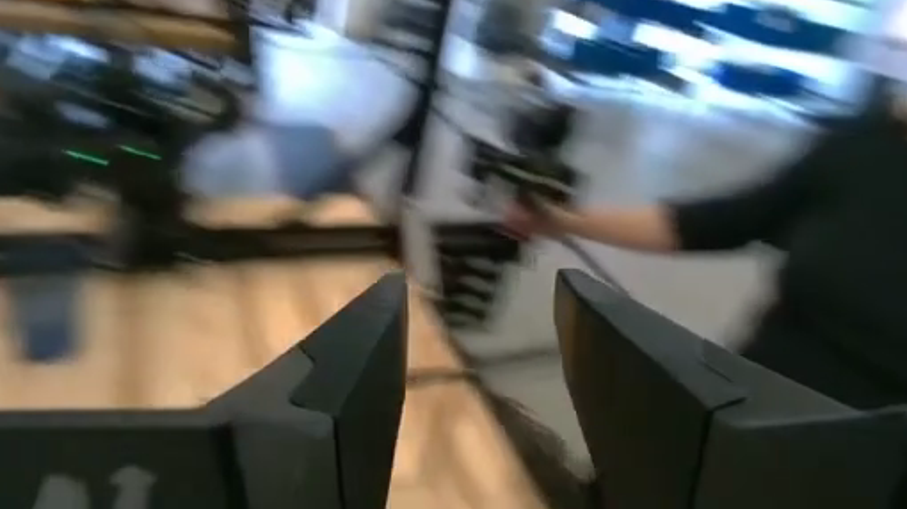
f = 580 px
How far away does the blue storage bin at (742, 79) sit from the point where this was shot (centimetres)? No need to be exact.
About 441 cm.
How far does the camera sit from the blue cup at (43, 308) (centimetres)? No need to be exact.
About 61 cm.
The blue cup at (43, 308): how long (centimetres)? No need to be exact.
About 9 cm.
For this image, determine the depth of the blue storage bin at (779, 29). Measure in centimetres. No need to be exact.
About 424 cm.
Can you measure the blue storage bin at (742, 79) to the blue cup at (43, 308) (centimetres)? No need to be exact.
About 485 cm.
